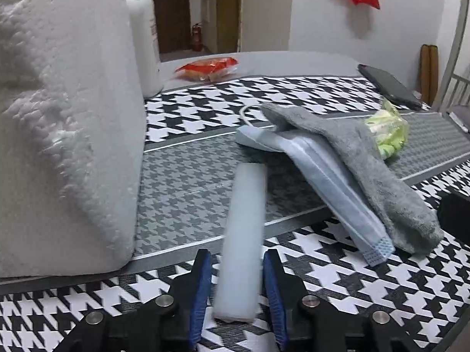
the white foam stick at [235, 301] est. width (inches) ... 0.8
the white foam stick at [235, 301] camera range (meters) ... 0.107
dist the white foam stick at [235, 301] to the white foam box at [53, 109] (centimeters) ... 11.2
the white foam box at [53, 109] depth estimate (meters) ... 0.056
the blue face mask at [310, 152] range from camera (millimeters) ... 123
